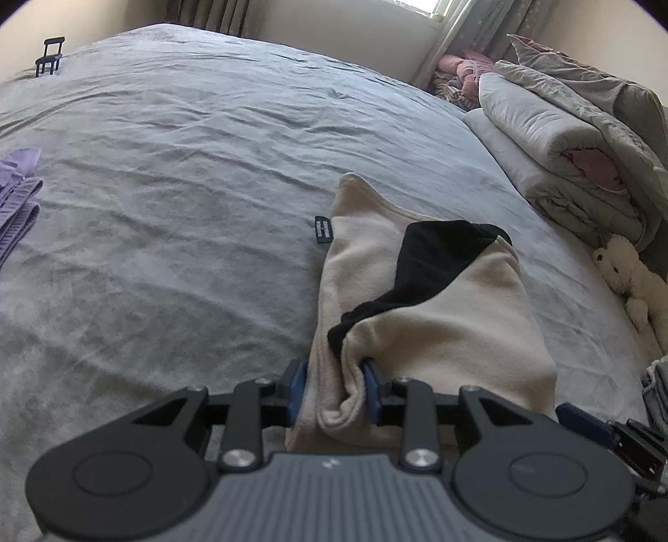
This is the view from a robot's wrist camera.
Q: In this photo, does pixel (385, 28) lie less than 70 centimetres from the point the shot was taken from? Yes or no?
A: No.
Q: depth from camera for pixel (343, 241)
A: 21.8 centimetres.
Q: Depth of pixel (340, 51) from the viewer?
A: 171.6 centimetres.
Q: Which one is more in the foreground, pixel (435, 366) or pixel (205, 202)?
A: Pixel (435, 366).
